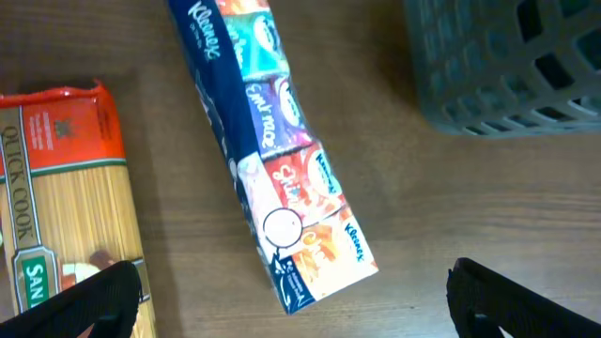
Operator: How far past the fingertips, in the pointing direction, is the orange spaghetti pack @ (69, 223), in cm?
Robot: 10.2 cm
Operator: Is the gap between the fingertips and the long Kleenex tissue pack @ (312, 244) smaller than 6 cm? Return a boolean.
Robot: false
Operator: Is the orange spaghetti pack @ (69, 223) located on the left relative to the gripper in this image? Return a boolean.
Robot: true
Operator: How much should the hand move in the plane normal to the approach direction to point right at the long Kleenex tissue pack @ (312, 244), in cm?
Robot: right 0.8 cm, down 6.6 cm
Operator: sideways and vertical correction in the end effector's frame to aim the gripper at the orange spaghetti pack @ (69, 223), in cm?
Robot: left 16.1 cm, down 5.5 cm
